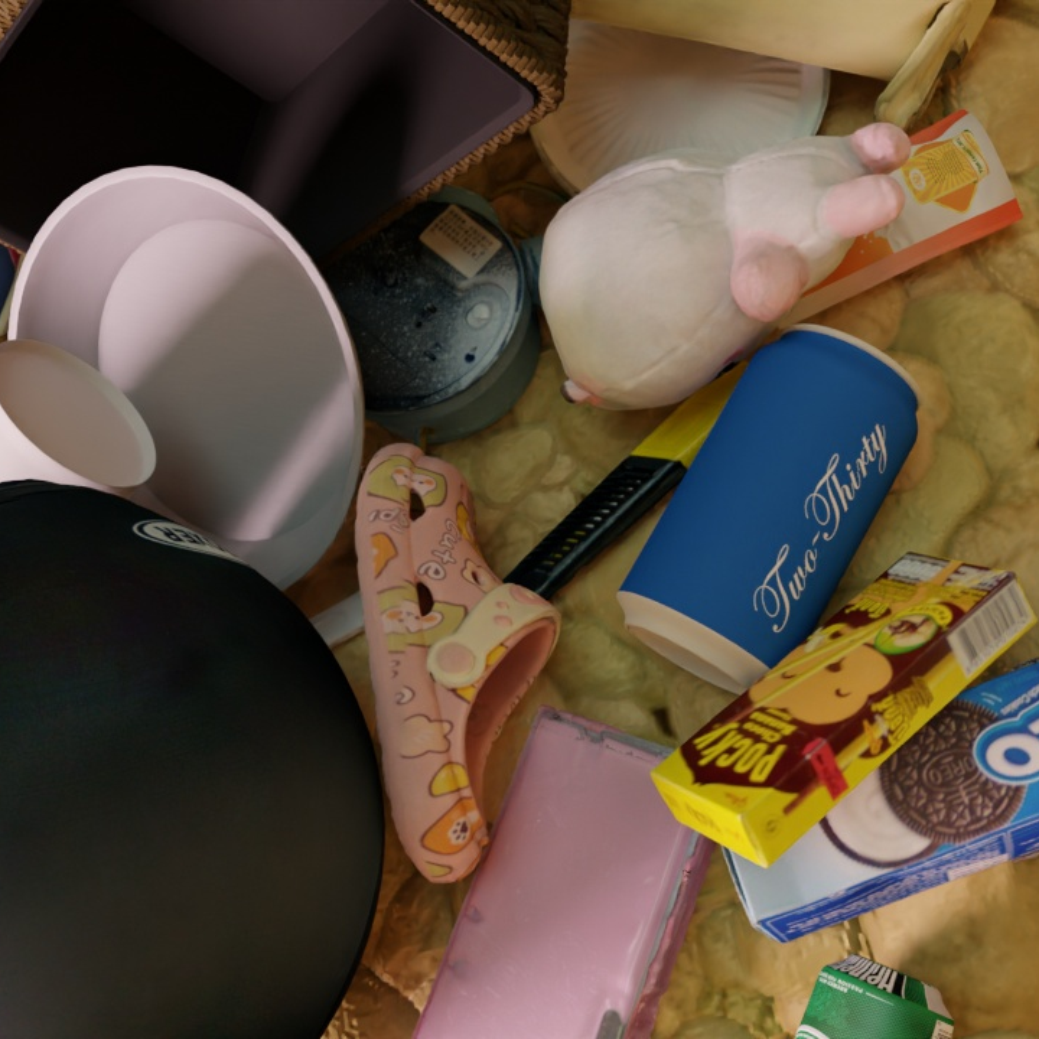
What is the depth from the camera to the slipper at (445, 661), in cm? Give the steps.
Edges: (403, 442), (456, 882)
Actual size parallel to the image plane ≈ 18.8 cm
Apparent size = √((456 - 403)² + (882 - 442)²) = 443 px
Focal length ≈ 1320 px
Distance = focal length · actual size / apparent size = 1320 · 18.8 / 443 = 56.0 cm
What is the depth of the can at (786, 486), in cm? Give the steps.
Edges: (870, 346), (683, 670)
Actual size parallel to the image plane ≈ 15.9 cm
Apparent size = √((870 - 683)² + (670 - 346)²) = 374 px
Distance = focal length · actual size / apparent size = 1320 · 15.9 / 374 = 56.1 cm
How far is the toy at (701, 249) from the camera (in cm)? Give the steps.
Edges: (540, 264), (903, 207)
Actual size parallel to the image plane ≈ 16.2 cm
Apparent size = √((903 - 540)² + (264 - 207)²) = 367 px
Distance = focal length · actual size / apparent size = 1320 · 16.2 / 367 = 58.3 cm
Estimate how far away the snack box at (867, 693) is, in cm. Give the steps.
Edges: (695, 831), (991, 568)
Actual size parallel to the image plane ≈ 15.0 cm
Apparent size = √((991 - 695)² + (831 - 568)²) = 396 px
Distance = focal length · actual size / apparent size = 1320 · 15.0 / 396 = 50.0 cm
